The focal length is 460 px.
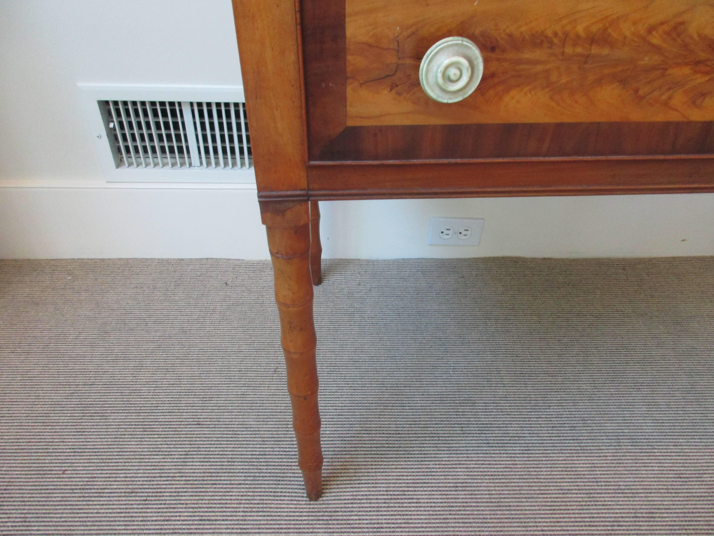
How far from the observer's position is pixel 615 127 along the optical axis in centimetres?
46

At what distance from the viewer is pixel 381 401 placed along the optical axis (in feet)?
2.87

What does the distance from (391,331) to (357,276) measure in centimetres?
21

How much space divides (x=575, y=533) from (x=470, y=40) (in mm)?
697

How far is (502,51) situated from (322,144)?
185 mm

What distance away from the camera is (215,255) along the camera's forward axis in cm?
124

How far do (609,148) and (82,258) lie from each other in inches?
49.8

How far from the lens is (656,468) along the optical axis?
0.77 metres

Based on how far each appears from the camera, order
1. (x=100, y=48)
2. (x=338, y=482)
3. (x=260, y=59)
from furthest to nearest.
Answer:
(x=100, y=48)
(x=338, y=482)
(x=260, y=59)

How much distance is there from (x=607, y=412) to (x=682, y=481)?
0.49 ft

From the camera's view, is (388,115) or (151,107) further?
(151,107)

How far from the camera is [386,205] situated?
1.17 metres

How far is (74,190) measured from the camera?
1.14 meters

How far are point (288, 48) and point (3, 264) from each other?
1216mm

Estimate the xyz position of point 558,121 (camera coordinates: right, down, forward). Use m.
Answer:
(0.20, -0.14, 0.45)

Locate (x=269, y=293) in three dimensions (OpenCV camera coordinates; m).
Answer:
(-0.22, 0.06, 1.14)

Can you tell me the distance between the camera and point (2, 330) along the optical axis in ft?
3.34

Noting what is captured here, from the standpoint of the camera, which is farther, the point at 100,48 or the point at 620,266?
the point at 620,266

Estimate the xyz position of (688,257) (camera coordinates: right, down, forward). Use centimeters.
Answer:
(94, -3, 129)

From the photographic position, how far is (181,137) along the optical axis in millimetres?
1114

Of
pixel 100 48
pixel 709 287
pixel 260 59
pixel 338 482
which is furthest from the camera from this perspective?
pixel 709 287

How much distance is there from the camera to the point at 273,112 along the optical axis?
1.39ft

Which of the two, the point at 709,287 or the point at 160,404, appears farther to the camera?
the point at 709,287
